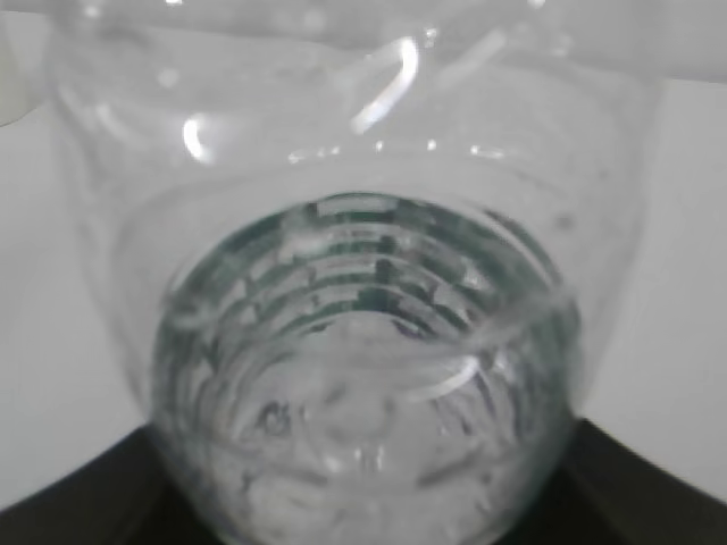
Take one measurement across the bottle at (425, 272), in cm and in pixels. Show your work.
Actual span ~ 28.0 cm
Edge pixels: (85, 272), (623, 272)
Apparent span = 623 - 85 = 538 px
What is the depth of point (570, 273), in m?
0.28
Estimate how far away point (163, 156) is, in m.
0.36
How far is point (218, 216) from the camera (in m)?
0.32
